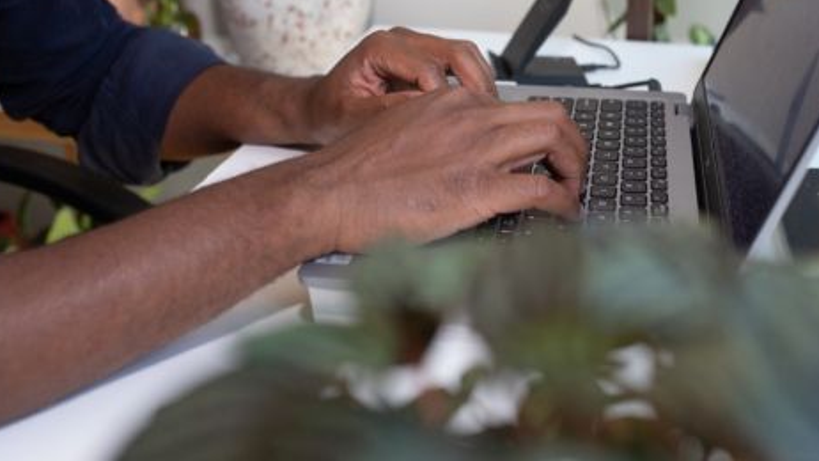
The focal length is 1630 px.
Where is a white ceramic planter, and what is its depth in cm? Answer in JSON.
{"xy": [293, 4], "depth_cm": 189.4}
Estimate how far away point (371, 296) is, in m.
0.543
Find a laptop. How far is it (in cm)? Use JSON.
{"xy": [754, 70], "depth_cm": 104.0}
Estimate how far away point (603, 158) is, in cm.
108.1
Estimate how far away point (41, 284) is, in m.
0.876
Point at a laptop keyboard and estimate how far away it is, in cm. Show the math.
Location: (608, 167)
Endpoints: (481, 236), (663, 121)
Span in the image = sqrt((663 - 481)**2 + (236 - 121)**2) = 215 px
Actual span ~ 14.2 cm
Depth = focal length * actual span / span in the image = 1630 * 14.2 / 215 = 107.7 cm
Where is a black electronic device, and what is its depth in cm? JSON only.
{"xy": [541, 31], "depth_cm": 136.2}
